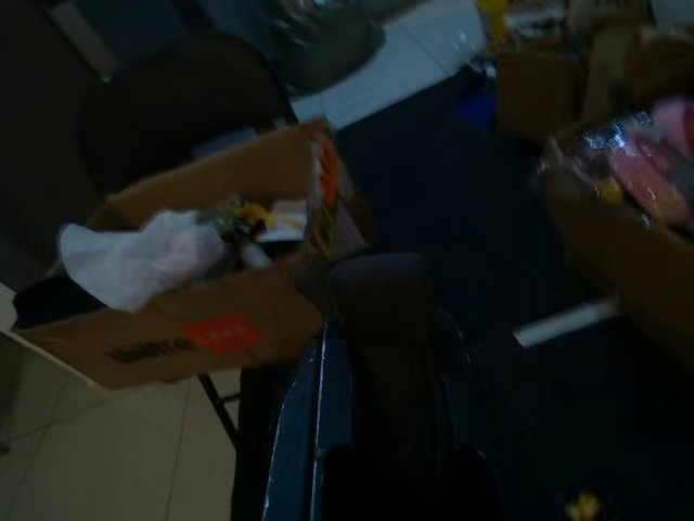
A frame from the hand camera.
Does the gap between the lens and pixel (338, 304) exceed 2 inches? yes
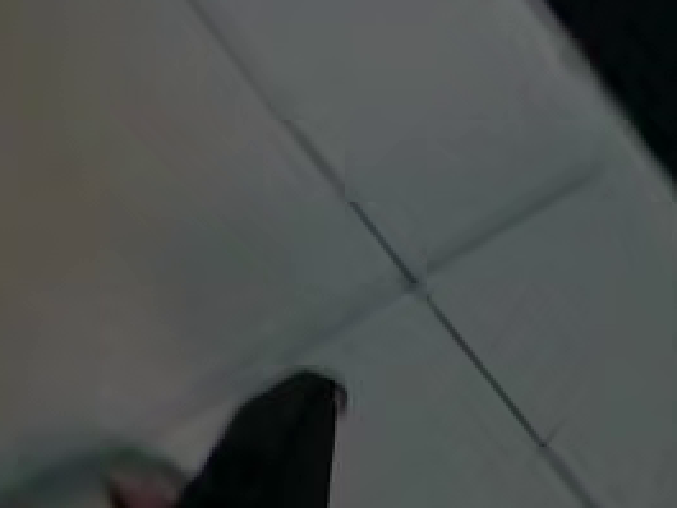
Does the gap between the lens and pixel (392, 358) exceed 20 inches? yes
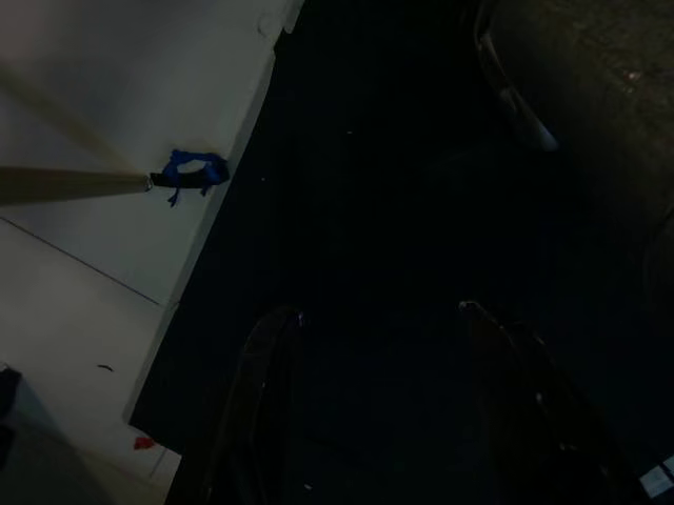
Does the gap between the lens and pixel (245, 429) exceed 5.6 inches? no
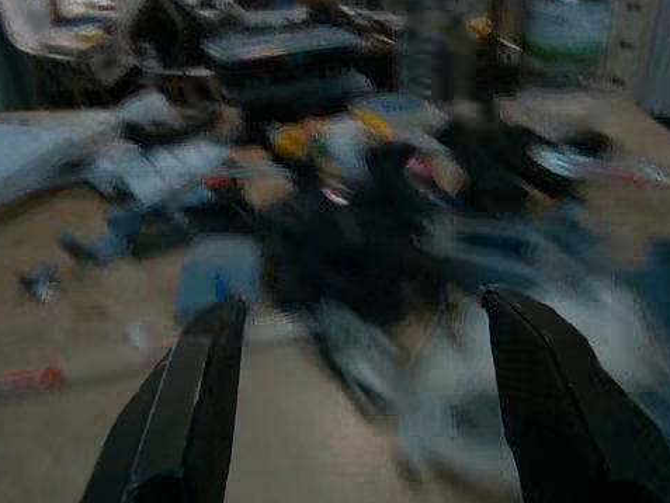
Does the gap between the lens and pixel (329, 242) exceed 6 inches? yes
